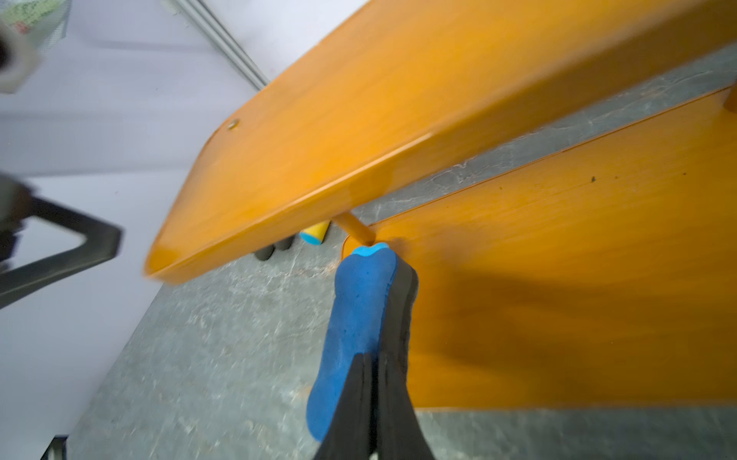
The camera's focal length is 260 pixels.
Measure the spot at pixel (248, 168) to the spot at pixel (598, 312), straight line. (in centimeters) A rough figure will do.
18 centimeters.
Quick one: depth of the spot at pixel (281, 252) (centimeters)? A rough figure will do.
32 centimeters.
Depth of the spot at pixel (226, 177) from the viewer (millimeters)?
113 millimeters.
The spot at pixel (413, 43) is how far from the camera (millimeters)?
76 millimeters.
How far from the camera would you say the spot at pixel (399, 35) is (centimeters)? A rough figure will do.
8 centimeters.
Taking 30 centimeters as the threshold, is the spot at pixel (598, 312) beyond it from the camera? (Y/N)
N.
